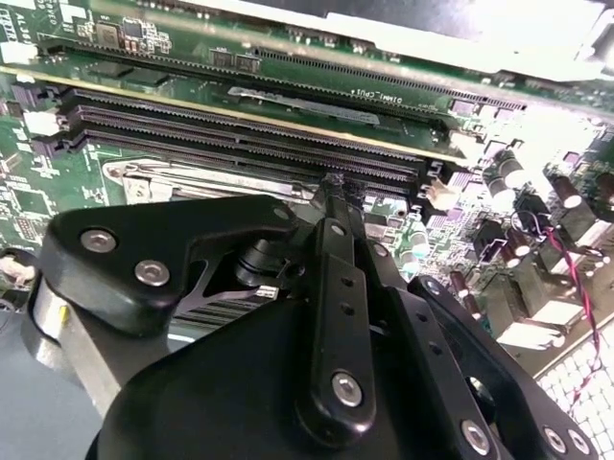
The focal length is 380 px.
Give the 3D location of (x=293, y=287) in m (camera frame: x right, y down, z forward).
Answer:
(-0.003, 0.017, 0.107)

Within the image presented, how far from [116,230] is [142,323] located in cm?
2.0

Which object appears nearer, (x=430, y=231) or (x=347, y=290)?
(x=347, y=290)

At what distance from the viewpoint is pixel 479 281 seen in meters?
0.193

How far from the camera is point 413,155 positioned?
0.468 ft

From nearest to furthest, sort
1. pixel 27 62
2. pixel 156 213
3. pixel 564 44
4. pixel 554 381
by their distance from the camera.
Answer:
1. pixel 564 44
2. pixel 156 213
3. pixel 27 62
4. pixel 554 381

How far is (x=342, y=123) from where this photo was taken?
113 mm

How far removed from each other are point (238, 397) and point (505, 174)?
128 millimetres

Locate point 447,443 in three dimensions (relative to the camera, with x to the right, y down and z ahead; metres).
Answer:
(0.023, 0.035, 0.061)

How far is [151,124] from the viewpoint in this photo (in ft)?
0.469

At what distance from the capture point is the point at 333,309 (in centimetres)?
7.9

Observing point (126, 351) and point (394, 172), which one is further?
point (394, 172)

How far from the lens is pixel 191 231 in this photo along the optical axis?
8.6 cm

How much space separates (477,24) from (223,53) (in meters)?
0.095

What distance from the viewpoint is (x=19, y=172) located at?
16.9cm

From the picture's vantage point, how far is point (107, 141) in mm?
148

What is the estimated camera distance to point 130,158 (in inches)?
6.24

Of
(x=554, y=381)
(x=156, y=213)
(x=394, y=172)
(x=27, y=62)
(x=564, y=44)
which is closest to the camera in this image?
(x=564, y=44)

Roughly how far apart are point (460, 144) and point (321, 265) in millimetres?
64

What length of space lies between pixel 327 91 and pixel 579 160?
0.099 meters

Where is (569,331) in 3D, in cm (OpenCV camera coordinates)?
(11.7, 4.6, 16.7)

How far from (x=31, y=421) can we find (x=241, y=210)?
18.9 cm

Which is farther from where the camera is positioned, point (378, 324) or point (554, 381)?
point (554, 381)
